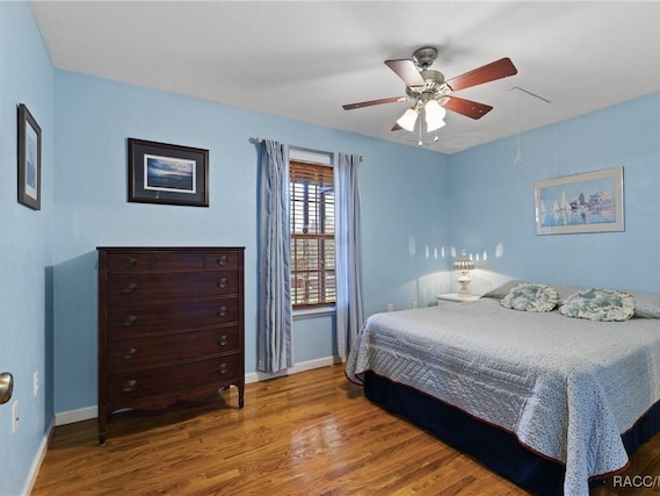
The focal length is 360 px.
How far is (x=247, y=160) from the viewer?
3301 millimetres

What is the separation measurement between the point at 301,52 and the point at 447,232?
3.18m

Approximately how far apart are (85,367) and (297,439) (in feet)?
5.35

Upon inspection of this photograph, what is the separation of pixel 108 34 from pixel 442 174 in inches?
152

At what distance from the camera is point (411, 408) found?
2.56 m

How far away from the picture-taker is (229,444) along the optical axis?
2.28m

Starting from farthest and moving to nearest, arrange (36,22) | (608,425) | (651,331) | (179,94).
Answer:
1. (179,94)
2. (651,331)
3. (36,22)
4. (608,425)

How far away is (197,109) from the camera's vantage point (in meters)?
3.05

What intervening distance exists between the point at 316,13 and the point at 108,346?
2.34 m

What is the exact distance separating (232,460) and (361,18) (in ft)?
8.64

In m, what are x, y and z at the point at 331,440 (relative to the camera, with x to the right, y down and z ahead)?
(0.01, 1.24, 2.31)

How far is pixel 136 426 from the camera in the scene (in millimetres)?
2497

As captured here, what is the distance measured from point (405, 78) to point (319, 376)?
266cm

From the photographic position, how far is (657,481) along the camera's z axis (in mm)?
1897

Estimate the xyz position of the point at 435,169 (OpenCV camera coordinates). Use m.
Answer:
(1.37, -1.02, 4.67)

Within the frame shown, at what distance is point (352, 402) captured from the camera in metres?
2.89

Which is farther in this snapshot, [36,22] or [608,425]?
[36,22]

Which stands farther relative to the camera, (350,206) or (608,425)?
(350,206)

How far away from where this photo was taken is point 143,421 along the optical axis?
2.58 m

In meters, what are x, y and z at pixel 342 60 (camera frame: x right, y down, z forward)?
(0.09, -1.27, 2.43)

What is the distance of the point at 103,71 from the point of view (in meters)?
2.57

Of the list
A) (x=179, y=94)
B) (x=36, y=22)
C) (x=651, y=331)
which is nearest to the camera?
(x=36, y=22)
